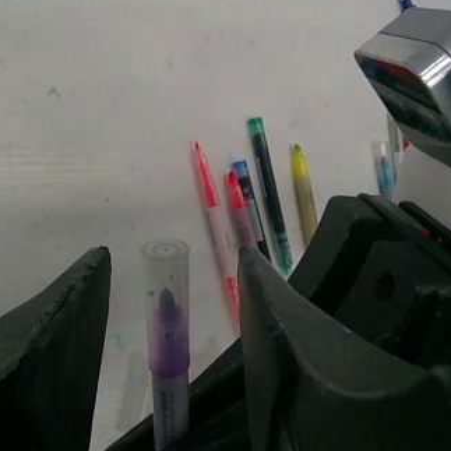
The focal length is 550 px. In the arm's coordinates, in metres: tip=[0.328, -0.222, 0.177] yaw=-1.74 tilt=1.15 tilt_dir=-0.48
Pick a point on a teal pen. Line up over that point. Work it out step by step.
Teal pen: at (256, 124)
Spot straight below the gripper: (3, 269)
Gap right in the image ≈ 0.169 m
Gap up in the image ≈ 0.107 m
Image right, in the arm's axes = (cos(yaw), sin(yaw)) = (cos(-1.74), sin(-1.74)) = (-0.168, -0.986)
Image up, in the arm's axes = (-sin(yaw), cos(yaw)) = (0.986, -0.168)
Move = gap right × image right + gap up × image up = 0.169 × (-0.168, -0.986) + 0.107 × (0.986, -0.168) = (0.077, -0.185) m
New position = tip + move = (0.328, -0.222) + (0.077, -0.185) = (0.405, -0.407) m
Length of the move = √(0.077² + (-0.185)²) = 0.200 m
Already lined up (within 0.02 m)? 0.200 ≥ 0.02, so no
